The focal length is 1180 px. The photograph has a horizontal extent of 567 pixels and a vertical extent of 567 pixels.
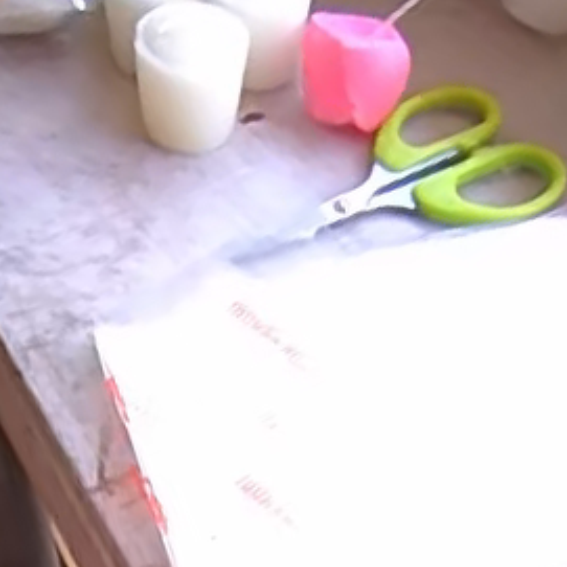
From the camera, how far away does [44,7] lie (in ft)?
1.382

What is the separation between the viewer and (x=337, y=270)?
37.1 centimetres

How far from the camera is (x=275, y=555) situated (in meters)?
0.298

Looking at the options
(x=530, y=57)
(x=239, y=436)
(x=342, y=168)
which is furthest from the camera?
(x=530, y=57)

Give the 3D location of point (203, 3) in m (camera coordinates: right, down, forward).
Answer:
(-0.028, -0.096, 0.405)

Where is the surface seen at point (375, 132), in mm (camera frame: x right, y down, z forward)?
(32, -53, 417)

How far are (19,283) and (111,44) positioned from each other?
0.104 metres

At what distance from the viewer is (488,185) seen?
405 mm

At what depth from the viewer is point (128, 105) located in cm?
42.2

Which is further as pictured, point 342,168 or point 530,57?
point 530,57

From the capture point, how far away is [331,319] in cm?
35.4

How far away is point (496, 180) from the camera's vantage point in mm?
407

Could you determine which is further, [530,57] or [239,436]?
[530,57]

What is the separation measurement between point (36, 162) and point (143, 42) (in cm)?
5.9

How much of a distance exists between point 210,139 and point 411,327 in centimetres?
10.3

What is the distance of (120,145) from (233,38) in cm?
5.6

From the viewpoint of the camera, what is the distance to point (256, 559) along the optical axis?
0.297 meters

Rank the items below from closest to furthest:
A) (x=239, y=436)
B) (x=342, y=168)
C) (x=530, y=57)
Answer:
(x=239, y=436), (x=342, y=168), (x=530, y=57)

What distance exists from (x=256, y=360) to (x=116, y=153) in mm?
116

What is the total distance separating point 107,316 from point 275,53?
0.391 ft

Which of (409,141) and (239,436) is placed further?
(409,141)

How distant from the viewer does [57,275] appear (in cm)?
37.7

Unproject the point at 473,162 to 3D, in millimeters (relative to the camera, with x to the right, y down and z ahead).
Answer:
(65, -41, 410)
